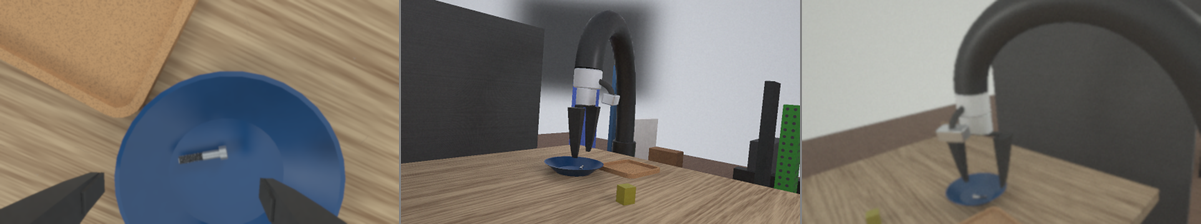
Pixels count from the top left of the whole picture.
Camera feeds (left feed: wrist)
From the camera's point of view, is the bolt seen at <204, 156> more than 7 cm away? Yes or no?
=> yes
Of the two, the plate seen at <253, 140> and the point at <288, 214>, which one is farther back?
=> the plate seen at <253, 140>
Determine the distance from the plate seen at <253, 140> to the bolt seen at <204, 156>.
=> 3.5 cm
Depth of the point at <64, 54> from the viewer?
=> 16.3 cm
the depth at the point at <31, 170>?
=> 18.1 cm
